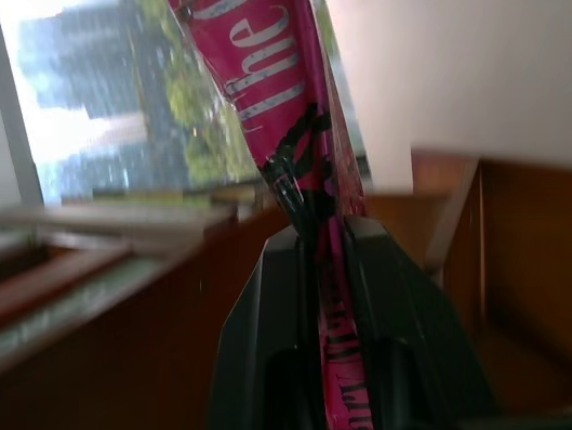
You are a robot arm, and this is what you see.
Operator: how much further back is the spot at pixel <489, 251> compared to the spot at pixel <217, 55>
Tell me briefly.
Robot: 28.6 centimeters more distance.
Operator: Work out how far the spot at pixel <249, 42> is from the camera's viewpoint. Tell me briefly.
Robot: Around 8.1 centimeters.
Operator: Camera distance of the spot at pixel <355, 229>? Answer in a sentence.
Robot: I'd say 8.7 centimeters.
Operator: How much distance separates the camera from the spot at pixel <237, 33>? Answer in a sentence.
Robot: I'd say 8.1 centimeters.
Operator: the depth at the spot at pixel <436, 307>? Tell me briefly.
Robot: Close to 6.9 centimeters.
